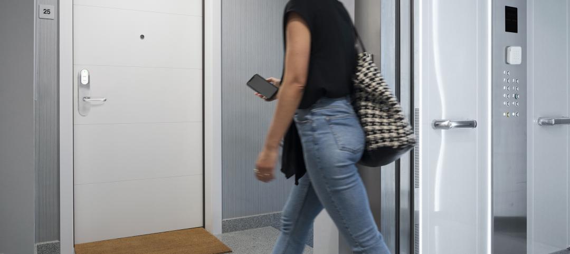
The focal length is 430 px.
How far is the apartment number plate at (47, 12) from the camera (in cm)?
254.9
